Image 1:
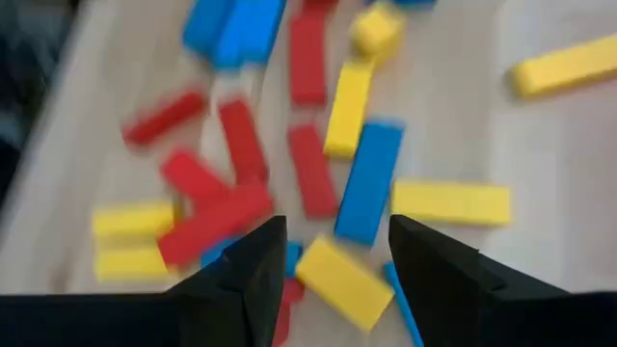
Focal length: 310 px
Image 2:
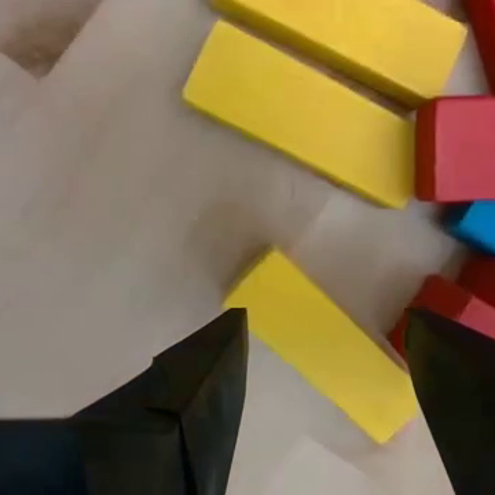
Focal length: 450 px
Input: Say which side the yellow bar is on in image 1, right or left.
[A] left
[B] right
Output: A
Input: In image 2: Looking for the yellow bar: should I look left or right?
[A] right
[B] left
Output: A
